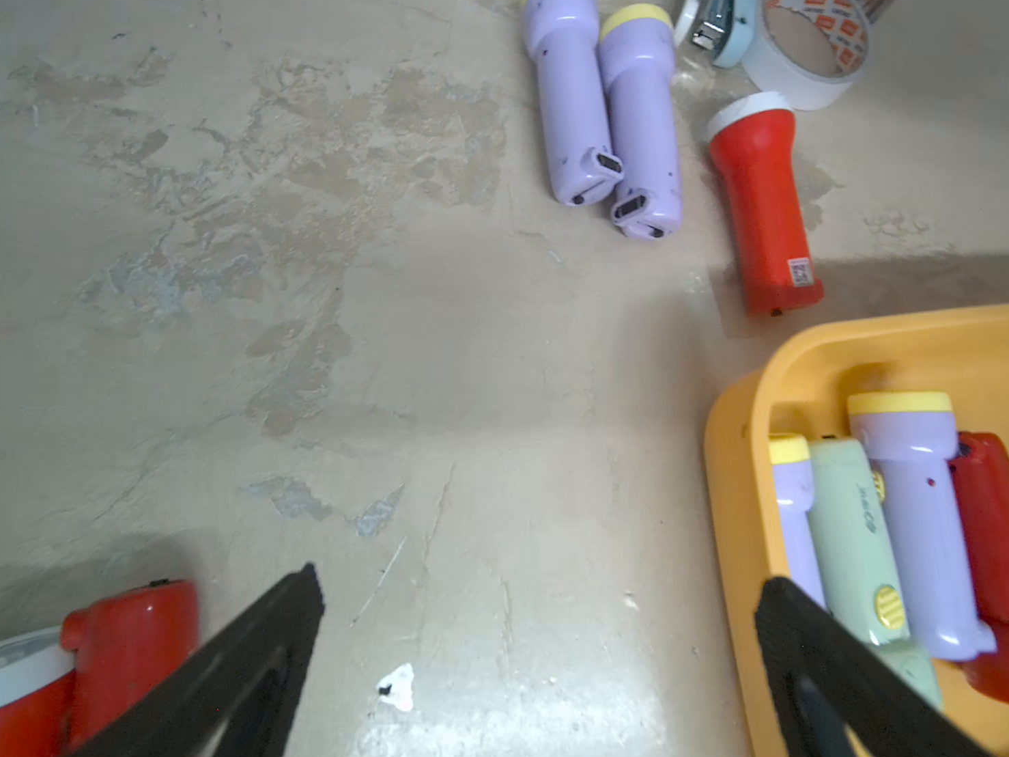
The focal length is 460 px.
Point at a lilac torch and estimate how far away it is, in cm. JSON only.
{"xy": [560, 9], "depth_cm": 26.2}
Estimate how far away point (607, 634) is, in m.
0.226
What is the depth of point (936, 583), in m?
0.221
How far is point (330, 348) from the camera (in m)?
0.235
